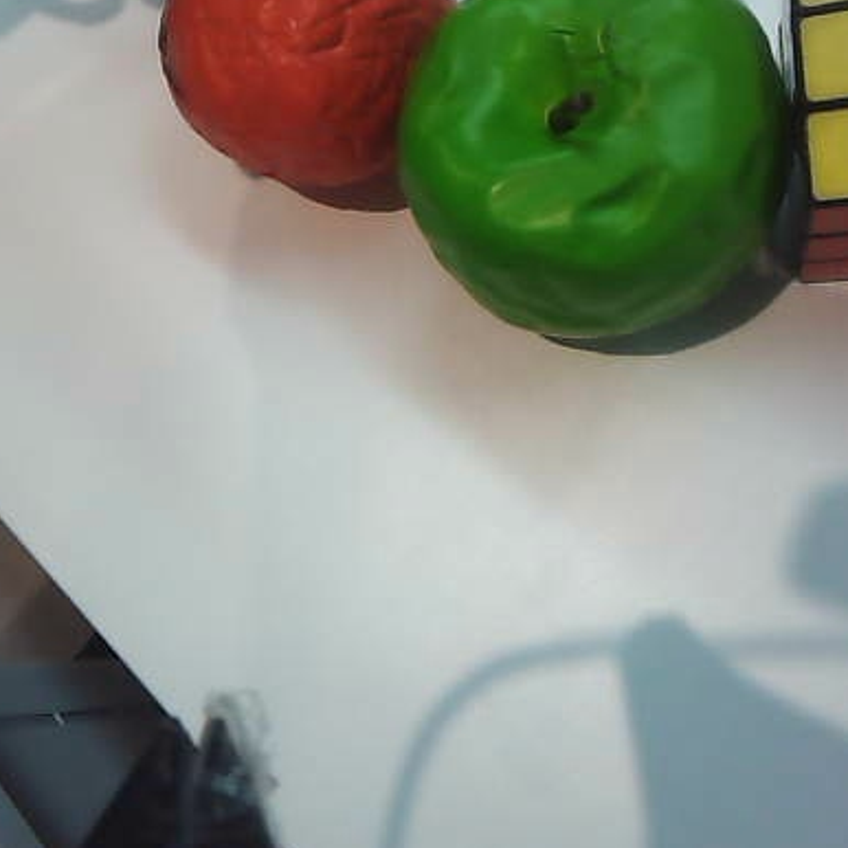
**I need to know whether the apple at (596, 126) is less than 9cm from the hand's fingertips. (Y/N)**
N

